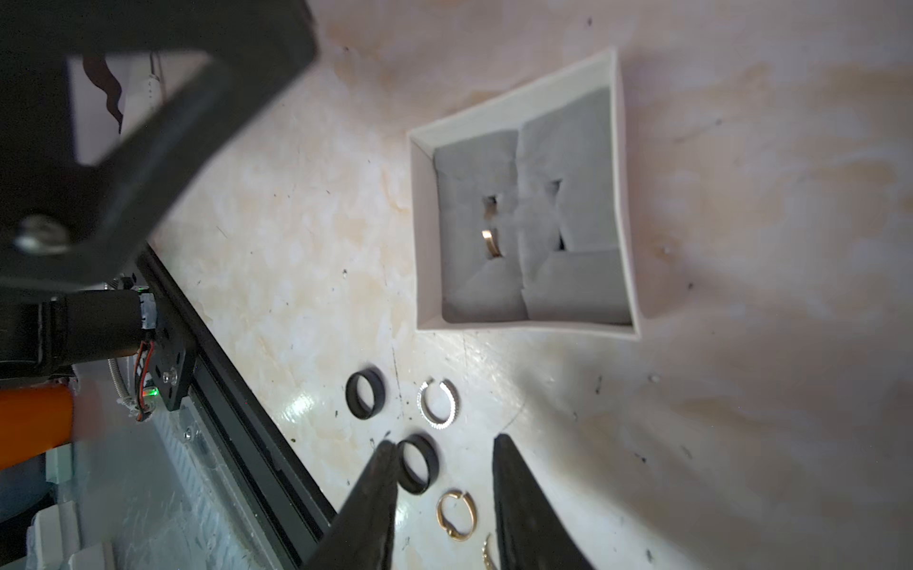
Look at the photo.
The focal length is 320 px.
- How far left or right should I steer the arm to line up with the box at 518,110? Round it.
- 1 inch to the right
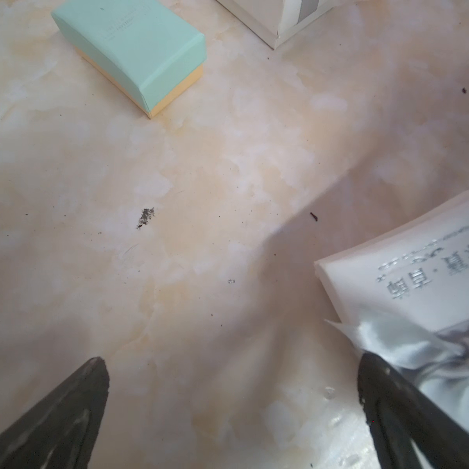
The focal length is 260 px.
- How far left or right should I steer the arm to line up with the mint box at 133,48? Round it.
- 2 inches to the left
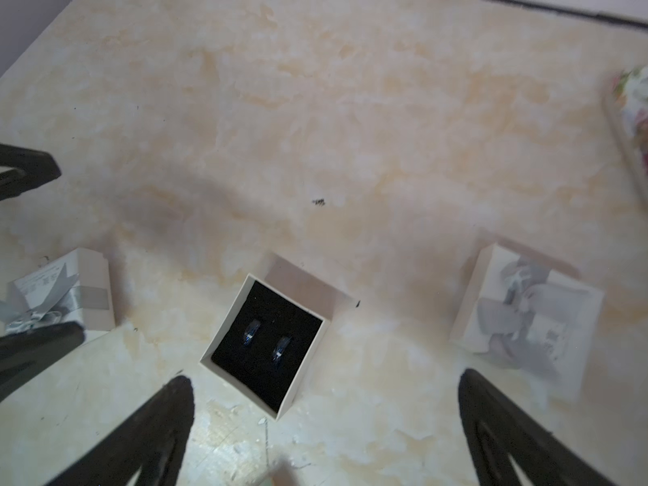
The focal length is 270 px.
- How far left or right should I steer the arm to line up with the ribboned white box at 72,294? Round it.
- 9 inches to the left
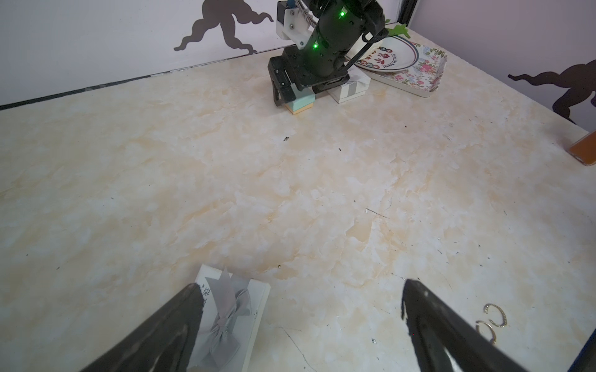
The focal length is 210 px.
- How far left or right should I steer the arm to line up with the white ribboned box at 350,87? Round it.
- 4 inches to the right
